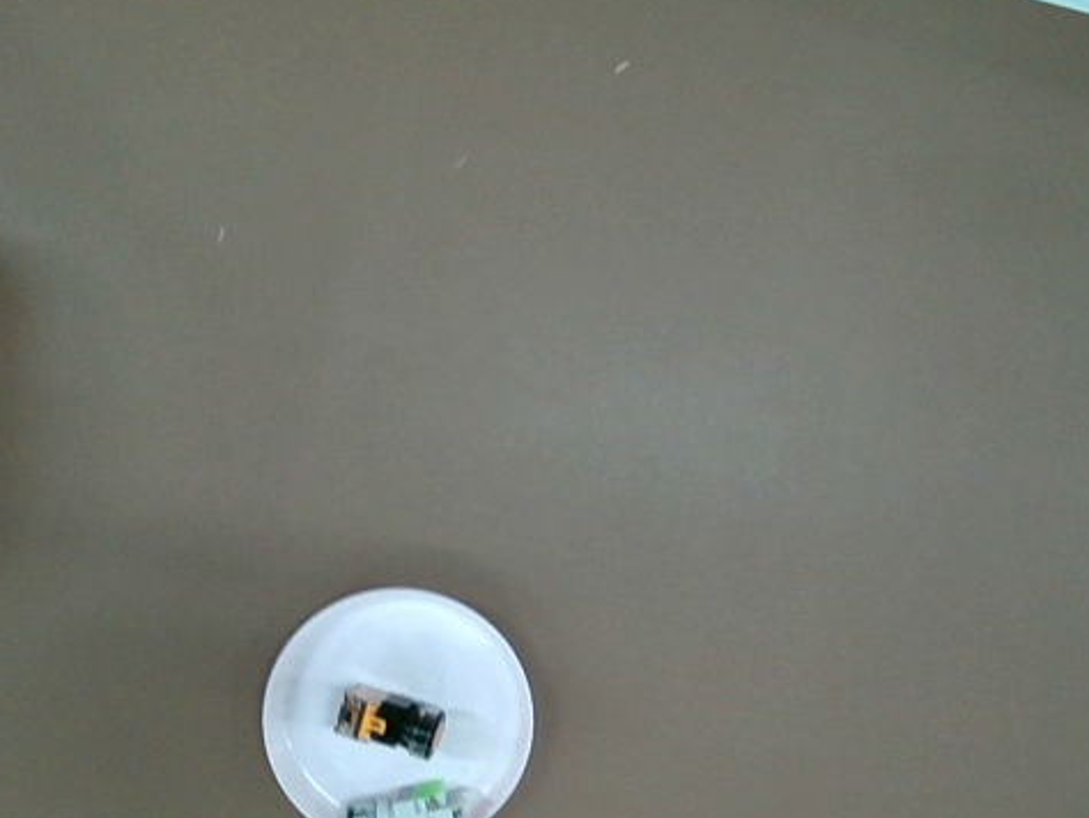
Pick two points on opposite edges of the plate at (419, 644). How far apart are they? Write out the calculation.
True size: about 18.2 cm
Opposite edges: (263, 720), (531, 720)
Size in the image = 531 - 263 = 268 px
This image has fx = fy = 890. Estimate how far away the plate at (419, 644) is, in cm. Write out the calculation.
Distance = focal length * true size / size in the image = 890 * 18.2 / 268 = 60.4 cm
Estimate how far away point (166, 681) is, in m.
0.610
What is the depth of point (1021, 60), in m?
0.616
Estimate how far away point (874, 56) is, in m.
0.609
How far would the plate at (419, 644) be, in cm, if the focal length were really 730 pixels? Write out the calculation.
Distance = focal length * true size / size in the image = 730 * 18.2 / 268 = 49.6 cm
